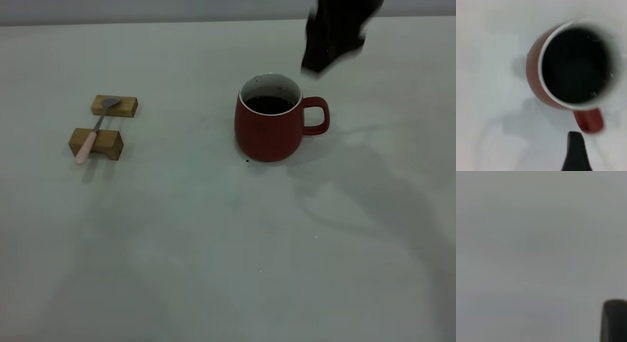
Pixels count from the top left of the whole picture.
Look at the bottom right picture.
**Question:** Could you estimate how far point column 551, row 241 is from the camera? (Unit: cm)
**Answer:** 50.2

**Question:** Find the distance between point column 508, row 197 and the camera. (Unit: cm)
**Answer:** 51.6

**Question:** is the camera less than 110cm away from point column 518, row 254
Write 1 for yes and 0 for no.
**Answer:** 1

